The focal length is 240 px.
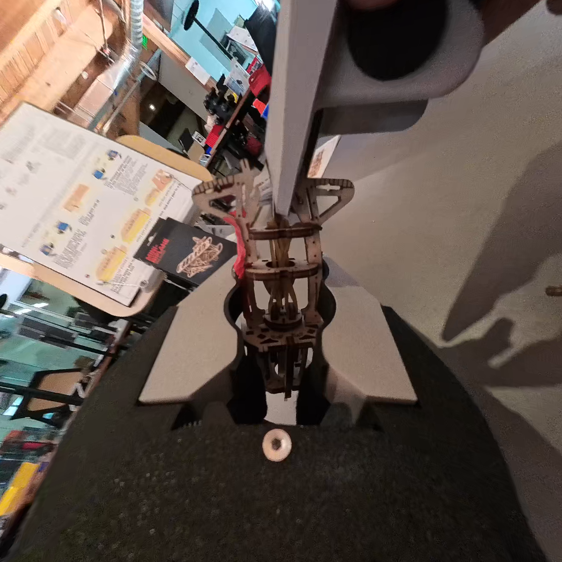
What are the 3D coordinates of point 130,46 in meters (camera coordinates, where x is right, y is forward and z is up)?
(-2.727, 4.278, 4.261)

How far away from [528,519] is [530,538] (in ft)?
0.247

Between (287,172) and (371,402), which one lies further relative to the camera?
(287,172)

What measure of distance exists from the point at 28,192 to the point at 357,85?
66.9 cm

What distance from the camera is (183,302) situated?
9.5 cm

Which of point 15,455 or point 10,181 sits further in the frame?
point 15,455

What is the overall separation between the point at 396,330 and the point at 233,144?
3.133 metres

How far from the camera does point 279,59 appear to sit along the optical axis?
0.074 meters

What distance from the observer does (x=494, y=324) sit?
118 mm

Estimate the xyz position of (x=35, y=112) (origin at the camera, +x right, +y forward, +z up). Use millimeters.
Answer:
(-527, 506, 361)

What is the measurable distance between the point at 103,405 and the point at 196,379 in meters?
0.023

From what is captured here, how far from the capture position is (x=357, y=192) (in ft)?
0.883

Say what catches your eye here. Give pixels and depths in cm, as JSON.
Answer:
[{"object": "wooden model", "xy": [281, 291], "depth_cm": 11.0}]

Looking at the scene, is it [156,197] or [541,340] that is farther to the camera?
[156,197]

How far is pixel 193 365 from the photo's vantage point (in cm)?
7.1

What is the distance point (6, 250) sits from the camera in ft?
11.909

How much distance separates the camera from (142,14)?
4.279 m

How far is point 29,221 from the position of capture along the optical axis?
45.8cm
